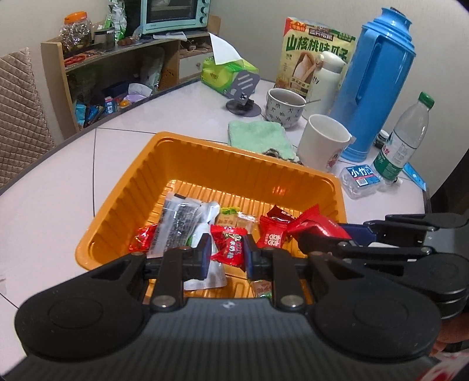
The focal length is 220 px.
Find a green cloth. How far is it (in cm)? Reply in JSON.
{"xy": [259, 137], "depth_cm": 39.5}
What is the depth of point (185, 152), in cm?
30.4
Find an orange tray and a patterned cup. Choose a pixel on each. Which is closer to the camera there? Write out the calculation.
Orange tray: at (252, 159), depth: about 29.1 cm
Patterned cup: at (284, 107), depth: about 42.2 cm
Compare the depths: 29.1 < 42.2
Answer: orange tray
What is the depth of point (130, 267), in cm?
7.9
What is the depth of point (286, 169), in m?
0.289
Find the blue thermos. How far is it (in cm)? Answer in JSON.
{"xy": [378, 79], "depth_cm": 30.3}
